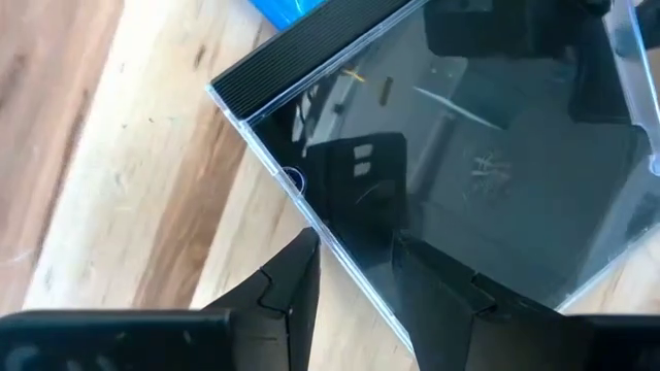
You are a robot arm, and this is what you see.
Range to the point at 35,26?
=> 88 millimeters
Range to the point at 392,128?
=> 119 millimeters
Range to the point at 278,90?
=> 106 millimeters
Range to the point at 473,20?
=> 125 millimeters
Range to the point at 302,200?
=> 111 millimeters
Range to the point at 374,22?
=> 112 millimeters
